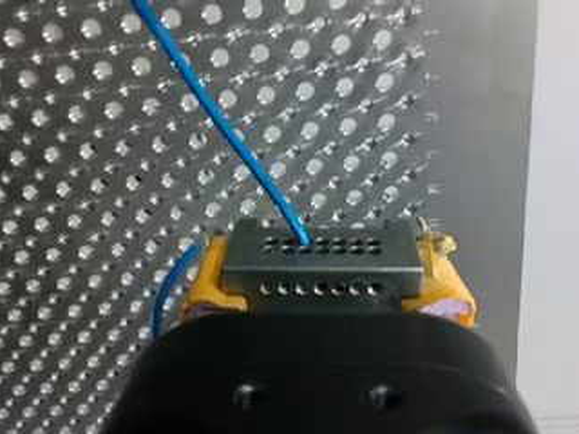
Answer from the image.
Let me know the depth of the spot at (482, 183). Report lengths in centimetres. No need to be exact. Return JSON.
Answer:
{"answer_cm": 32}
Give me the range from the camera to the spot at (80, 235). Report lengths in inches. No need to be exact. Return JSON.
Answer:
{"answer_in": 13}
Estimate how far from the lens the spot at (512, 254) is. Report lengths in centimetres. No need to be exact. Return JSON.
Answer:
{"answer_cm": 33}
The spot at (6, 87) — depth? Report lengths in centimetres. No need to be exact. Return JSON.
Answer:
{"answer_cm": 30}
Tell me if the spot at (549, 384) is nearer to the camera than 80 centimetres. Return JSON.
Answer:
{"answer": true}
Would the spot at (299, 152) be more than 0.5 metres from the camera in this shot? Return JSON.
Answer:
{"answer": false}
